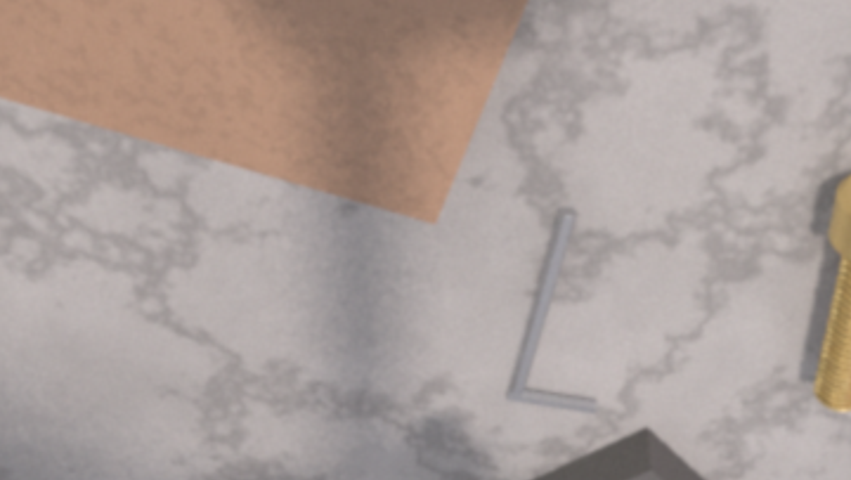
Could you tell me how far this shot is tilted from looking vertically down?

40 degrees.

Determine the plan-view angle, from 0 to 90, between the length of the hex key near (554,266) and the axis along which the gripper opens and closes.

81 degrees.

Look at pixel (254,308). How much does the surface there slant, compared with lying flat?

0 degrees.

